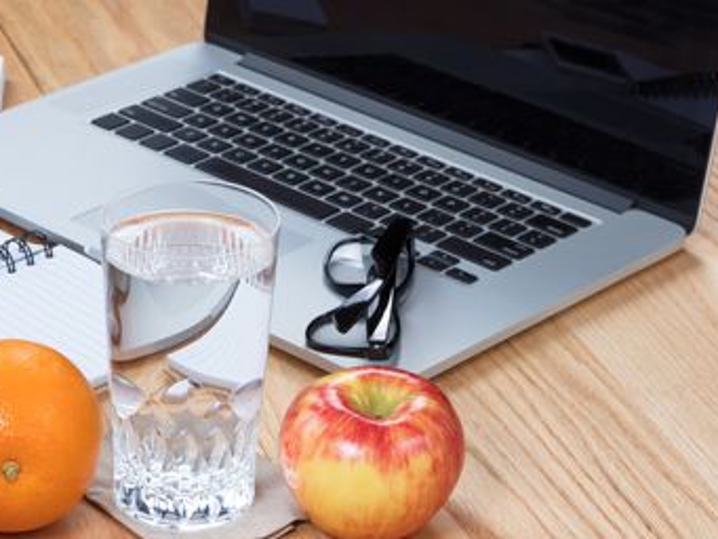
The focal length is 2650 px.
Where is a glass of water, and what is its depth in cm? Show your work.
Pixel: (186, 346)
Edges: (182, 527), (194, 182)
Apparent span = √((194 - 182)² + (527 - 182)²) = 345 px
Physical span ≈ 14.5 cm
Distance = focal length · physical span / apparent span = 2650 · 14.5 / 345 = 111.4 cm
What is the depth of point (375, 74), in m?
1.46
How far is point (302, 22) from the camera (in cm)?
150.0
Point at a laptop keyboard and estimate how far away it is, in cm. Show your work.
Pixel: (342, 175)
Edges: (102, 116), (552, 243)
Apparent span = √((552 - 102)² + (243 - 116)²) = 468 px
Physical span ≈ 24.5 cm
Distance = focal length · physical span / apparent span = 2650 · 24.5 / 468 = 138.7 cm
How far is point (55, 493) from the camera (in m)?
1.10
